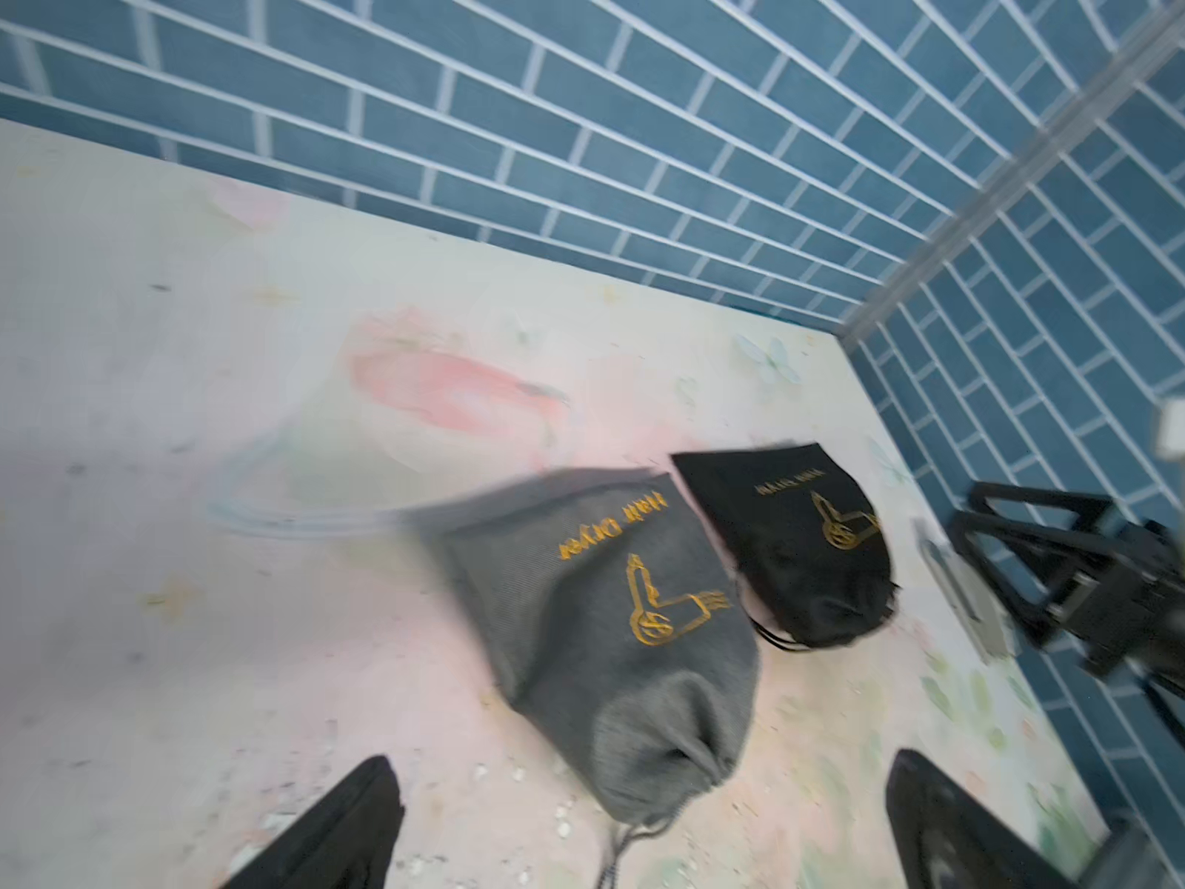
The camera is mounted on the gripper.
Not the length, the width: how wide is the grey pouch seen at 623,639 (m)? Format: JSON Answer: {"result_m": 0.165}
